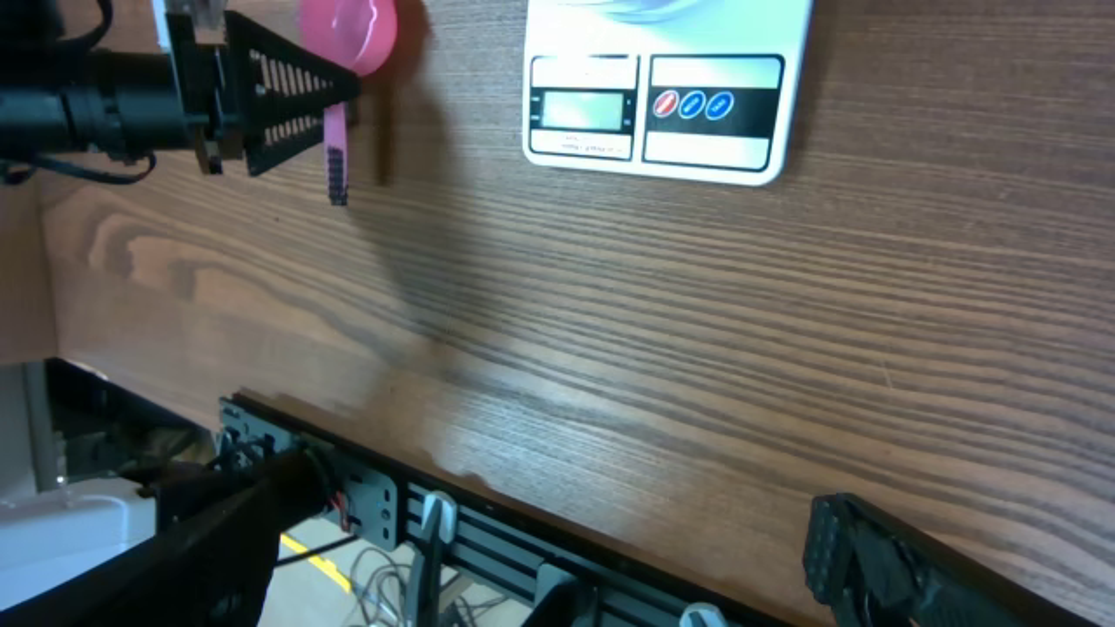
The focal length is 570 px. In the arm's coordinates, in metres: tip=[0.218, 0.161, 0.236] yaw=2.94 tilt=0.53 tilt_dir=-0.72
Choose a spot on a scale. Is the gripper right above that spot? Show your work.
Scale: pixel (659, 84)
Where the gripper would land: (759, 308)
Error right in the picture: about -0.056 m
Error up in the picture: about 0.118 m
Picture right, in the arm's axes = (cos(yaw), sin(yaw)) = (cos(2.94), sin(2.94)) = (-0.980, 0.200)
Picture up, in the arm's axes = (-sin(yaw), cos(yaw)) = (-0.200, -0.980)
Move = error right * picture right + error up * picture up = -0.056 * (-0.980, 0.200) + 0.118 * (-0.200, -0.980) = (0.031, -0.127) m
New position = tip + move = (0.218, 0.161) + (0.031, -0.127) = (0.249, 0.034) m
Length of the move = sqrt(0.031^2 + (-0.127)^2) = 0.131 m
Lined up (within 0.02 m)? 0.131 >= 0.02, so no
